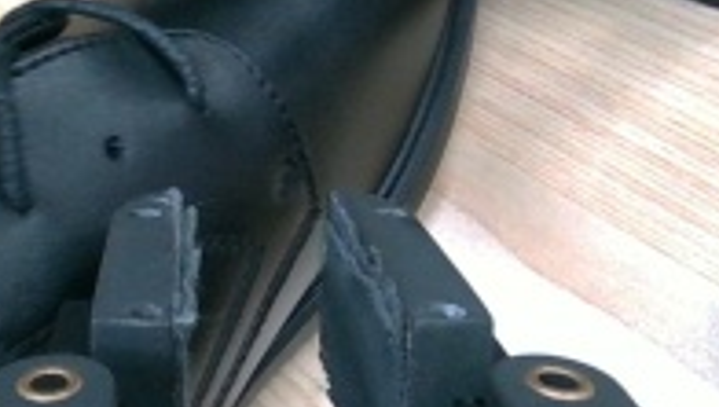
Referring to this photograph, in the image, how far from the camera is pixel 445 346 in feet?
0.254

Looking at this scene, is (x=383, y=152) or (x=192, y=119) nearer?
(x=192, y=119)

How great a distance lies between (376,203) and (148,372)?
3.9 cm

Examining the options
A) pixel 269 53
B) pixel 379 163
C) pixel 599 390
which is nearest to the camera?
pixel 599 390

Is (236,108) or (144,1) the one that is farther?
(144,1)

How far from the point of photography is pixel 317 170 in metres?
0.148

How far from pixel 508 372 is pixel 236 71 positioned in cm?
7.3

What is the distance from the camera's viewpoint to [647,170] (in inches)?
7.95

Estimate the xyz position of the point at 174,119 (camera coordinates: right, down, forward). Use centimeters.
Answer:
(-2.7, -1.2, 11.3)

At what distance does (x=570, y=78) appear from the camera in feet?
0.707

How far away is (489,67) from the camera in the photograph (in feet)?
0.722

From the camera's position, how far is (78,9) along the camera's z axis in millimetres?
112

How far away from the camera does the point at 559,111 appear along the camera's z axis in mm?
211

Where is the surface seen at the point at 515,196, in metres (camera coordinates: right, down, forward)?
(0.036, -0.002, 0.202)

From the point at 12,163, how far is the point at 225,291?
3.9 centimetres

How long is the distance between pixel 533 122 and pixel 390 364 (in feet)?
0.460

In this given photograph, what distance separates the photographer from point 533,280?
0.192 m

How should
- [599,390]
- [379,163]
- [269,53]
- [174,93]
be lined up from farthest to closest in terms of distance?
[379,163], [269,53], [174,93], [599,390]

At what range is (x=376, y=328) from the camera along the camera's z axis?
0.281 feet

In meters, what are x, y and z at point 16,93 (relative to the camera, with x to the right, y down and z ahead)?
(-0.043, -0.014, 0.094)

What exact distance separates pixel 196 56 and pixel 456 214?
9.5 cm

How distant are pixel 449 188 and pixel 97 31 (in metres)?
0.109

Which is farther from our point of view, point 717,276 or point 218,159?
point 717,276
